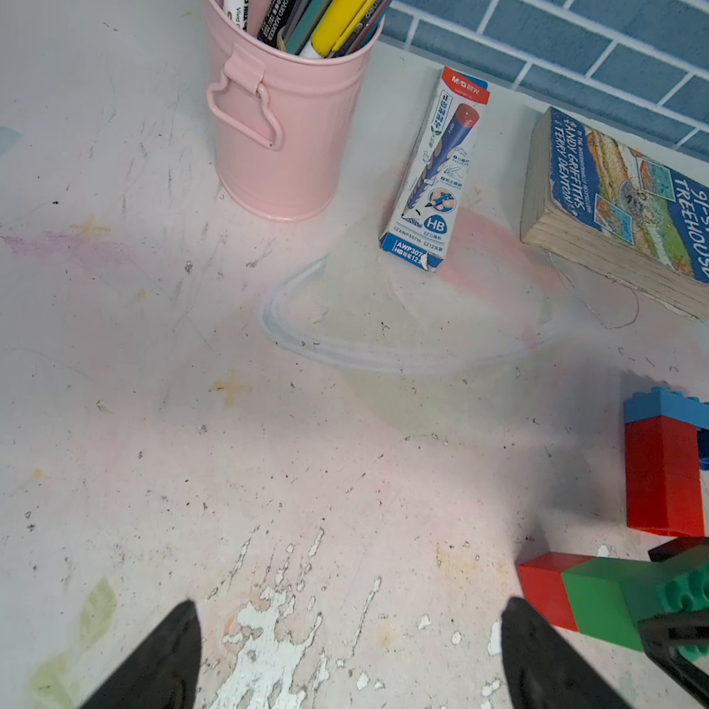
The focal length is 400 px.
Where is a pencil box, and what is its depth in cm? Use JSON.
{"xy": [435, 178], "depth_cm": 33.0}
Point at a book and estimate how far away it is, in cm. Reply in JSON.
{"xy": [637, 208], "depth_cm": 35.5}
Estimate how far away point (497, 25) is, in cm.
38.8
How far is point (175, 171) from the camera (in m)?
0.29
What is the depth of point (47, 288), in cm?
25.4
